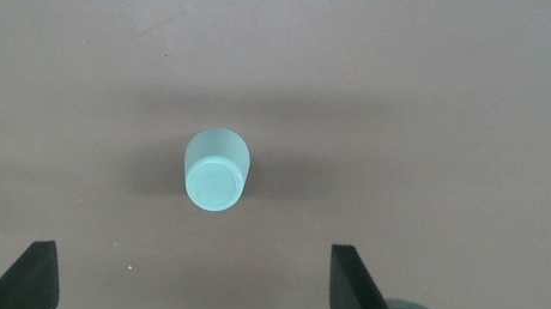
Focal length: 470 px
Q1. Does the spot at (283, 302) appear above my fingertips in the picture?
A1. No.

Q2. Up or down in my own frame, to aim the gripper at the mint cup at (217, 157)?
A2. Down.

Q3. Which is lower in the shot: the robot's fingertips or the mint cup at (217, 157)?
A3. The robot's fingertips.

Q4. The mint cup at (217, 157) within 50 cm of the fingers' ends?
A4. Yes.

